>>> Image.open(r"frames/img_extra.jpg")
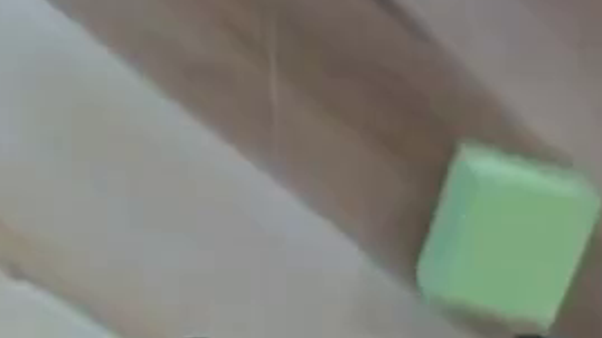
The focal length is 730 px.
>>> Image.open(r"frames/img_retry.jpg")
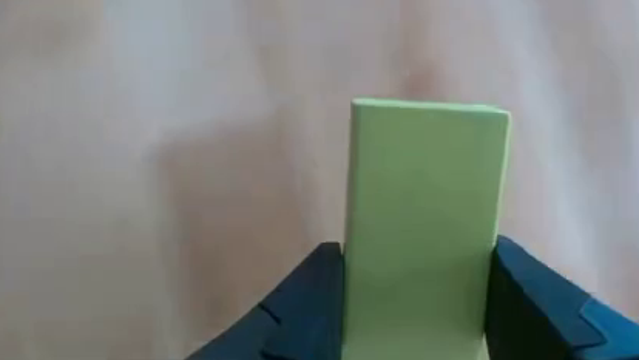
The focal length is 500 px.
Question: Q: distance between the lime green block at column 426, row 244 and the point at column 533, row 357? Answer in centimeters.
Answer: I get 3cm.

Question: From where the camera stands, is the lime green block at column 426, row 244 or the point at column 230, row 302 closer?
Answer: Going with the lime green block at column 426, row 244.

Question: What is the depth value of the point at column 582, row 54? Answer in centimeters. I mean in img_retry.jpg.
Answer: Around 17cm.

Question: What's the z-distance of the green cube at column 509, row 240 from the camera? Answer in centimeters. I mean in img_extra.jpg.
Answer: 17cm from the camera.

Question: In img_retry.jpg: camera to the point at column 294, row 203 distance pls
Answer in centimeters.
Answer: 14cm or so.

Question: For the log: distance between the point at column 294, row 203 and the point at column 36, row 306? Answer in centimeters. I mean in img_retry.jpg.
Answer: Somewhere around 7cm.

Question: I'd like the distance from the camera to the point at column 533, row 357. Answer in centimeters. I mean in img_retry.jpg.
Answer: It's roughly 7cm from the lens.

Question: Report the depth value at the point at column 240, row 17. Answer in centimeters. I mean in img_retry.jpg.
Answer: Approximately 15cm.

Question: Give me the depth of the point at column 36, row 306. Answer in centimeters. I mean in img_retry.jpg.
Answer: Roughly 13cm from the viewpoint.

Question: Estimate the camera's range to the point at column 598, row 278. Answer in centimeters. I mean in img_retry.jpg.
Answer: It's roughly 16cm from the lens.

